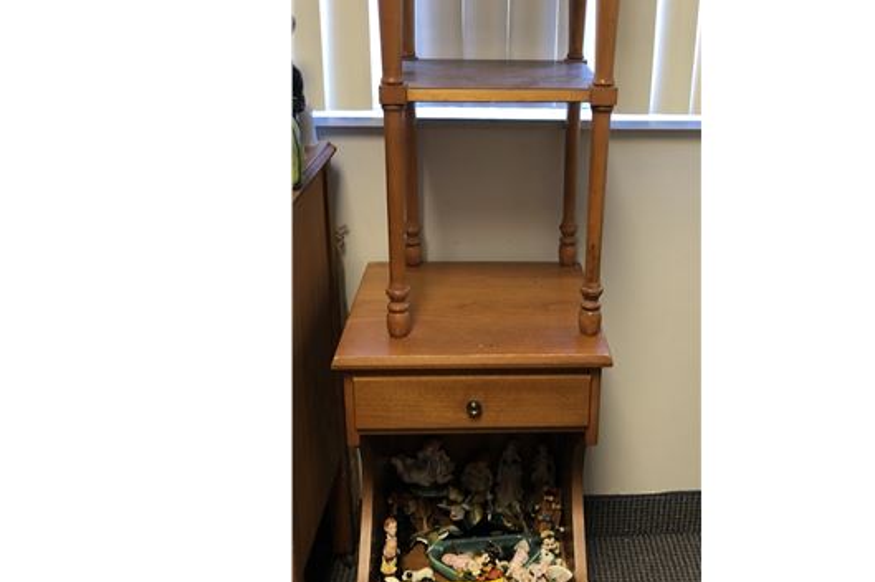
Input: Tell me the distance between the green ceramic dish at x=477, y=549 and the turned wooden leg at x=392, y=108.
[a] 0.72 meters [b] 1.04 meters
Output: [a]
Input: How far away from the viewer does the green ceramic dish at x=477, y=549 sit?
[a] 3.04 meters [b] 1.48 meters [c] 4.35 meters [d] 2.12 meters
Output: [d]
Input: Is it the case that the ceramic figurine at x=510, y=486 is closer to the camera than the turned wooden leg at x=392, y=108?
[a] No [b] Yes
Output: [a]
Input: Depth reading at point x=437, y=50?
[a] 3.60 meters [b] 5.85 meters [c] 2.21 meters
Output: [c]
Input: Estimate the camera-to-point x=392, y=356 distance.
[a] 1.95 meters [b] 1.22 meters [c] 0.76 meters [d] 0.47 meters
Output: [a]
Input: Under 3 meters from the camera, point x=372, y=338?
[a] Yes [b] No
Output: [a]
